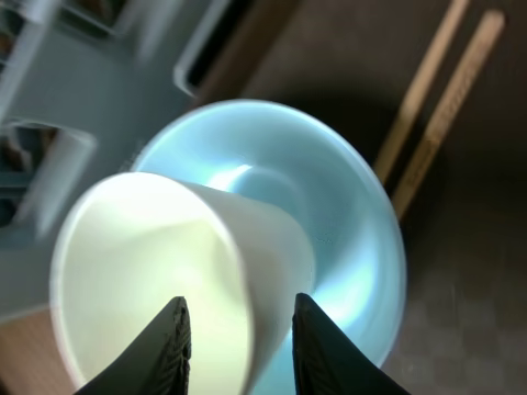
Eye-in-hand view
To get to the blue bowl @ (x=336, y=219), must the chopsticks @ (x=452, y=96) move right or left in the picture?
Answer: Left.
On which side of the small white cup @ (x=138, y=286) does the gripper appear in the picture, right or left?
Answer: Right.
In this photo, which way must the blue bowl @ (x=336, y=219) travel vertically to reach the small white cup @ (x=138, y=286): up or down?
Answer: Down.
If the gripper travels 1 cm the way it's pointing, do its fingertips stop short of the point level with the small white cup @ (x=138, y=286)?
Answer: Yes.
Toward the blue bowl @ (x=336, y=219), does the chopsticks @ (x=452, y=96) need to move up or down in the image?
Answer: Down.
